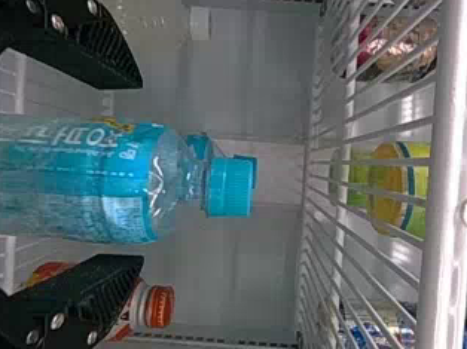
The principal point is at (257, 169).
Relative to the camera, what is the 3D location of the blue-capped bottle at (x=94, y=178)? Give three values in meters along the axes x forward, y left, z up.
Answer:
0.140, 0.071, -0.004
